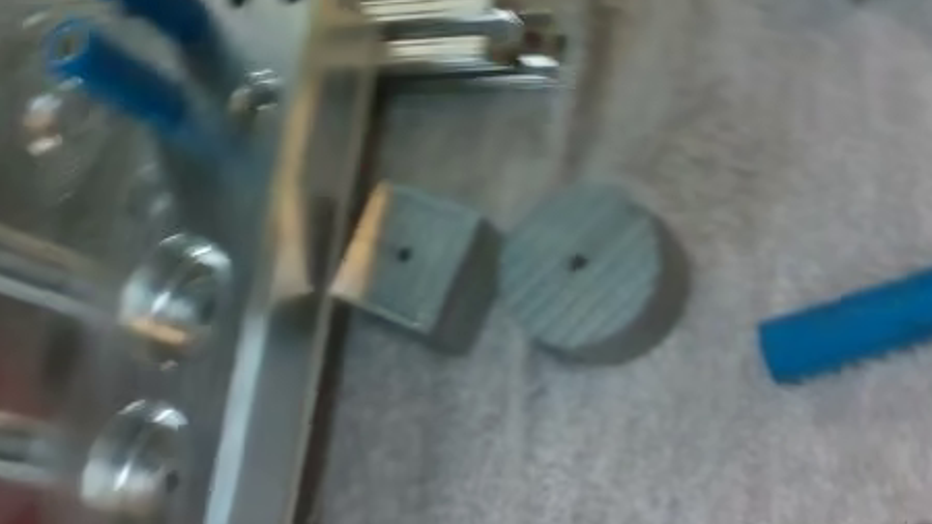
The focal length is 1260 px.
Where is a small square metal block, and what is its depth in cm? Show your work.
Location: (417, 268)
Edge pixels: (397, 327), (451, 201)
Span in pixels = √((451 - 397)² + (327 - 201)²) = 137 px
Real span ≈ 4.2 cm
Depth = focal length × real span / span in pixels = 1260 × 4.2 / 137 = 38.6 cm
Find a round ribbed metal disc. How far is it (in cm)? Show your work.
Location: (593, 272)
Edge pixels: (533, 211), (654, 342)
Span in pixels = √((654 - 533)² + (342 - 211)²) = 178 px
Real span ≈ 5.2 cm
Depth = focal length × real span / span in pixels = 1260 × 5.2 / 178 = 36.8 cm
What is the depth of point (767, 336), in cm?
34.3
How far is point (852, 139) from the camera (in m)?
0.363
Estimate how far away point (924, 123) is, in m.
0.355
